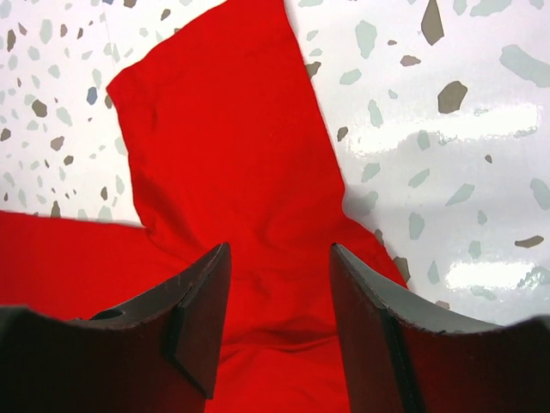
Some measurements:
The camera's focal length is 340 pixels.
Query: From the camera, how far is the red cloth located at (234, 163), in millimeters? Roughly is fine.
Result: 252
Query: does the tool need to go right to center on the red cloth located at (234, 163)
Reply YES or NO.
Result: NO
